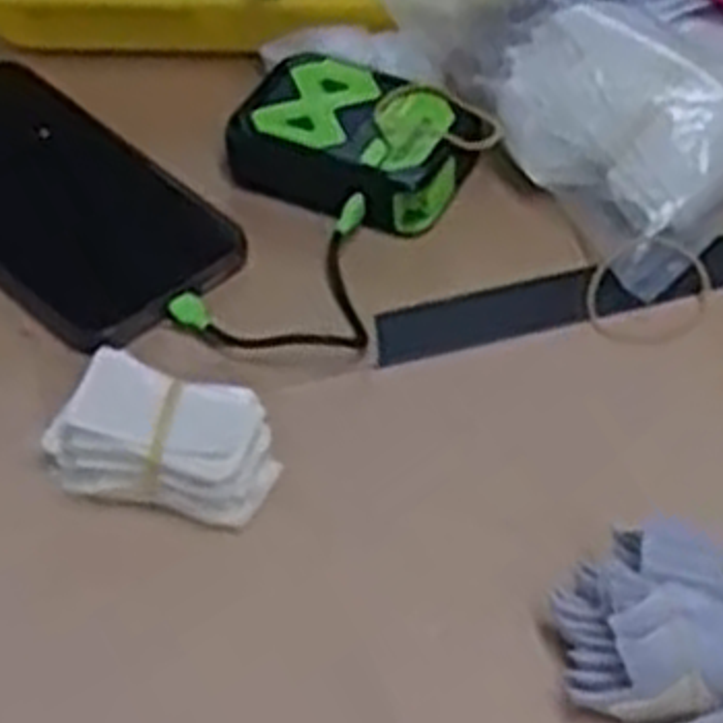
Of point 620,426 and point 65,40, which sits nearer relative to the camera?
point 620,426

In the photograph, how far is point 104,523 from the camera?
0.528 m

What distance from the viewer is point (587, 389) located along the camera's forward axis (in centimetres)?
55.5

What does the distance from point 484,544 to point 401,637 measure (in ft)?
0.147

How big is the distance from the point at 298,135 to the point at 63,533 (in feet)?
0.613

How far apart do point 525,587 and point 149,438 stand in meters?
0.131

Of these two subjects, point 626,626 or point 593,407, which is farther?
point 593,407

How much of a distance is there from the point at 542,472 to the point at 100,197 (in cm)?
26.7

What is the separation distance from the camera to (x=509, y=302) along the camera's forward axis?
0.585 meters

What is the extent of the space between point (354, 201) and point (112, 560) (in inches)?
6.62

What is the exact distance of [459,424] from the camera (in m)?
0.550

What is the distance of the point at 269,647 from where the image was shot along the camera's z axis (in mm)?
492

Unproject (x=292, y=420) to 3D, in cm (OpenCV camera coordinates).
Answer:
(-2.4, 2.1, 55.1)

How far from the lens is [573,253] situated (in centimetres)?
59.5

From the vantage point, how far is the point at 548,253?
0.594 meters

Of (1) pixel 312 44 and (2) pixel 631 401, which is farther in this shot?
(1) pixel 312 44

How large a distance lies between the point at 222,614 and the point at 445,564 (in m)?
0.073

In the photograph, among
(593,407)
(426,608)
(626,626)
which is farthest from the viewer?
(593,407)

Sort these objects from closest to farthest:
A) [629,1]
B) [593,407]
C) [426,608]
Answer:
1. [426,608]
2. [593,407]
3. [629,1]

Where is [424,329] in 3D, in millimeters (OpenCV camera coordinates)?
(24, -12, 578)

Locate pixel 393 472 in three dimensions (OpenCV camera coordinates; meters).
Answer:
(0.011, 0.038, 0.535)

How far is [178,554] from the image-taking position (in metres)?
0.518

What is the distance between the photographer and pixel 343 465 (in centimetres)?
53.8
